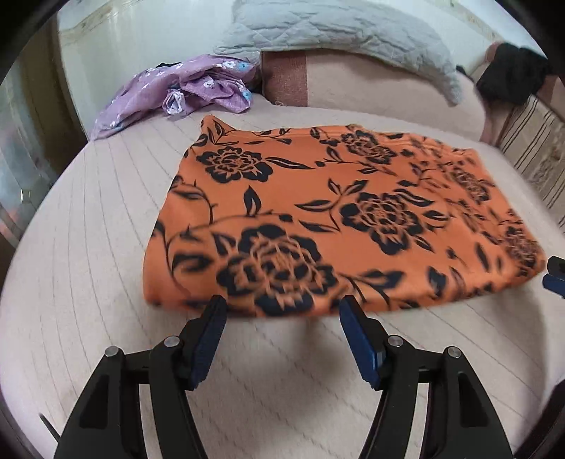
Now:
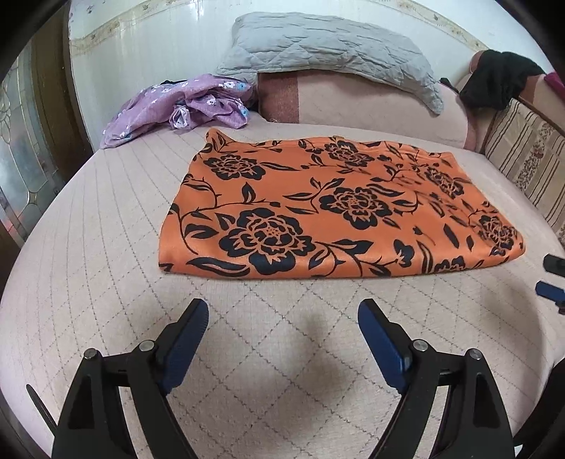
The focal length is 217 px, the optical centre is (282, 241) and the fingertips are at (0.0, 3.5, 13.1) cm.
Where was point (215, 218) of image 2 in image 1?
[210, 240]
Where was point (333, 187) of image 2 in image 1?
[355, 193]
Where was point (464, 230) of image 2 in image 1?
[494, 249]
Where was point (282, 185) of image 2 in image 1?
[294, 190]
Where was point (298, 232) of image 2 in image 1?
[316, 260]
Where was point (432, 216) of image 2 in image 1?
[464, 233]
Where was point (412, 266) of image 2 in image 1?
[444, 298]
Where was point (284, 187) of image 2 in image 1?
[295, 193]
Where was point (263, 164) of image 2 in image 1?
[269, 160]
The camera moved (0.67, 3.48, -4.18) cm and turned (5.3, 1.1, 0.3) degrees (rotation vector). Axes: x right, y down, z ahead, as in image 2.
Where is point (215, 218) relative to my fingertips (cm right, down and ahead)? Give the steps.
Match in image 1: (210, 240)
Lens distortion: small
Corrected for the turn = (210, 240) rotated by (-5.3, -1.1, -0.3) degrees = (205, 261)
Parallax in y = 261 − 218 = 43 px
Pixels from centre = 261 − 241 = 20 px
Depth = (focal length × move down − pixels from centre × move ahead) / parallax = (217 × 3.48 − 20 × (-4.18)) / 43 = (755.16 − (-83.6)) / 43 = 838.76 / 43 = 19.5 cm
Right of the camera ≈ -6.3 cm
Down from the camera ≈ -2.2 cm
From the fingertips = (right, down, depth) − fingertips = (-6.3, -2.2, 19.5) − (0.0, 3.5, 13.1) = (-6.3, -5.7, 6.4) cm
Between the fingers? no
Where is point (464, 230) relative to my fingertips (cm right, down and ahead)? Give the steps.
Match in image 1: (494, 249)
Lens distortion: too large to triangulate
Depth by eye ≈ 18.0 cm
Right of the camera ≈ 20.4 cm
Down from the camera ≈ -1.3 cm
From the fingertips = (right, down, depth) − fingertips = (20.4, -1.3, 18.0) − (0.0, 3.5, 13.1) = (20.4, -4.8, 4.9) cm
Between the fingers? no
